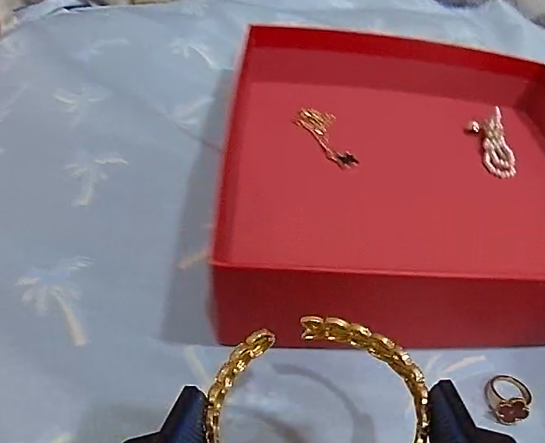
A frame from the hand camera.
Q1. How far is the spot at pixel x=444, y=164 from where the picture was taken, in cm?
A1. roughly 29.5 cm

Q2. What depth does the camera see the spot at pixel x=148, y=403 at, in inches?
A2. roughly 6.7 in

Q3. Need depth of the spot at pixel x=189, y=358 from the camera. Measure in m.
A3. roughly 0.186 m

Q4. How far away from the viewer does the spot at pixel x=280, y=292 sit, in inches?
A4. roughly 6.5 in

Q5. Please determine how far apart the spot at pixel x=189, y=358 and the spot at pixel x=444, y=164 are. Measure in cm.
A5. roughly 20.3 cm

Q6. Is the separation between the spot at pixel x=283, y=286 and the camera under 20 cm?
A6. yes

